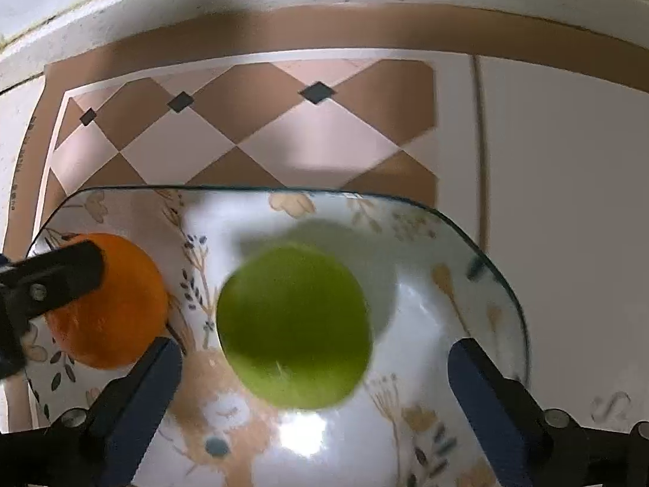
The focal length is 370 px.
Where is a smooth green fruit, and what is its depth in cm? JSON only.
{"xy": [294, 324], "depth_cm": 11.3}
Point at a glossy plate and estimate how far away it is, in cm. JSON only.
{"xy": [464, 467], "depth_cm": 12.3}
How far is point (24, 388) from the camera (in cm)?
20.3
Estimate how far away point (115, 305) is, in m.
0.14
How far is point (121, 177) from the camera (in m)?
0.20
